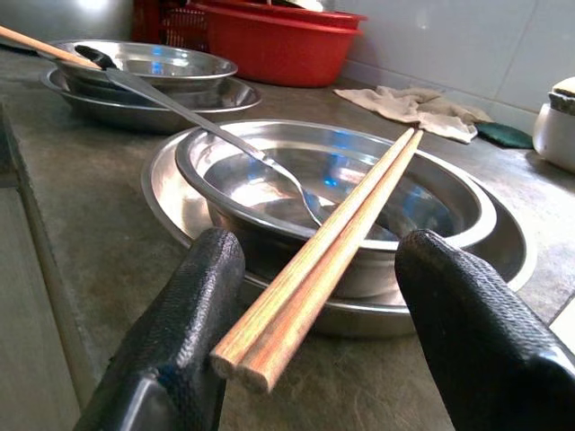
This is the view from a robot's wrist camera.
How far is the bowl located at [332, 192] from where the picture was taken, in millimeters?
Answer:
roughly 226 millimeters
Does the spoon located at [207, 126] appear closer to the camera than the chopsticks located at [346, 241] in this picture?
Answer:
no
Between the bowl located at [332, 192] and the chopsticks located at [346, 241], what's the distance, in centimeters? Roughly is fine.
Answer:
roughly 12 centimeters
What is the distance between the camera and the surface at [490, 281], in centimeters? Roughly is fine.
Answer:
roughly 7 centimeters
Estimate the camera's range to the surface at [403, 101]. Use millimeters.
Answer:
roughly 572 millimeters
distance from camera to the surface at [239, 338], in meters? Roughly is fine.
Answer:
roughly 0.06 meters
